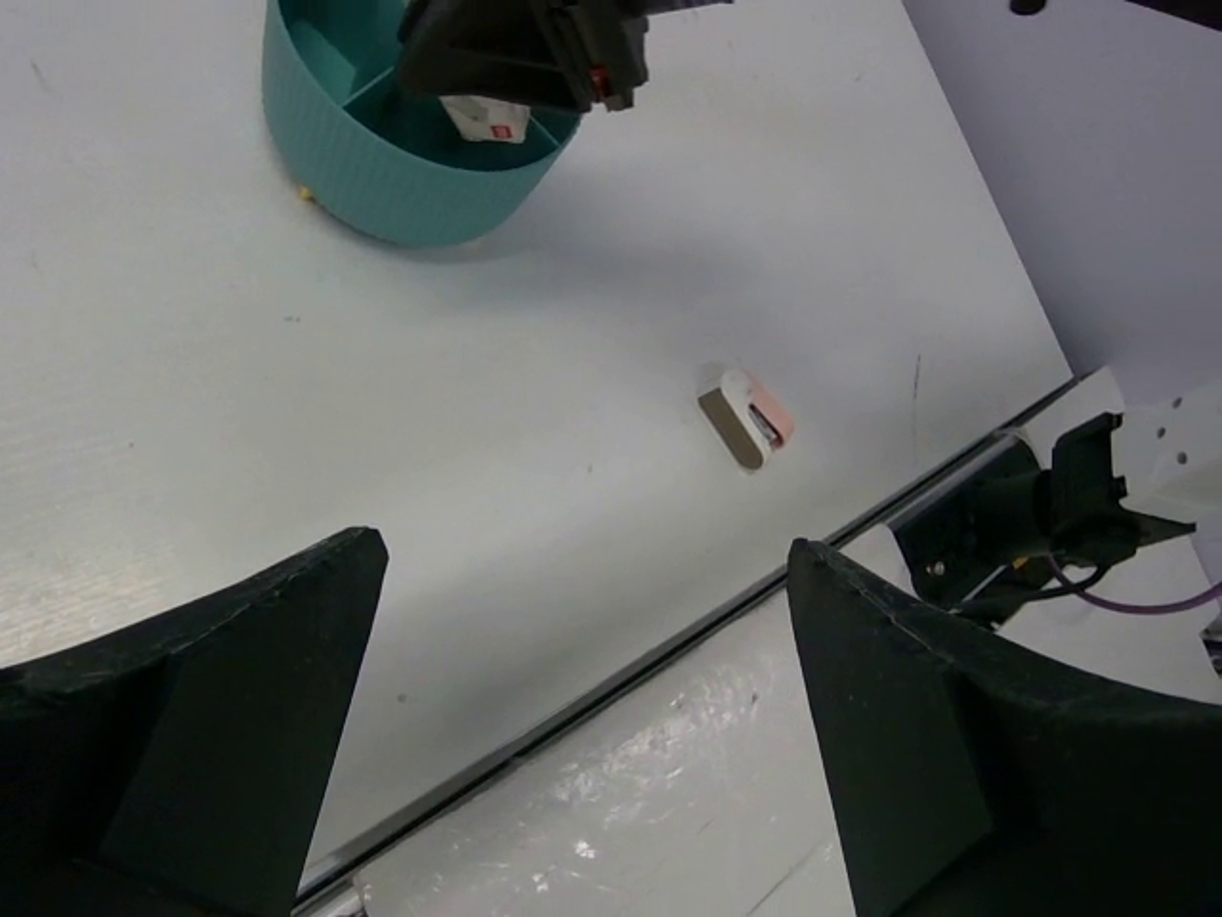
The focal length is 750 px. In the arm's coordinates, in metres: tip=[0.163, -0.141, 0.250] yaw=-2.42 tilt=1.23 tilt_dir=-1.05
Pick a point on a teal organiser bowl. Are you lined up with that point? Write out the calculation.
Teal organiser bowl: at (379, 157)
Spot straight below the gripper: (346, 628)
Error right in the picture: about -0.024 m (measured in the arm's xy plane; from this camera angle, the point appears right of the landing spot)
Error up in the picture: about 0.193 m
Picture right, in the arm's axes = (cos(yaw), sin(yaw)) = (cos(-2.42), sin(-2.42)) = (-0.751, -0.661)
Picture up, in the arm's axes = (-sin(yaw), cos(yaw)) = (0.661, -0.751)
Move = error right * picture right + error up * picture up = -0.024 * (-0.751, -0.661) + 0.193 * (0.661, -0.751) = (0.146, -0.129) m
Target = tip + move = (0.163, -0.141) + (0.146, -0.129) = (0.309, -0.270) m
Length of the move = sqrt(0.146^2 + (-0.129)^2) = 0.195 m
Lined up (within 0.02 m)? 0.195 >= 0.02, so no
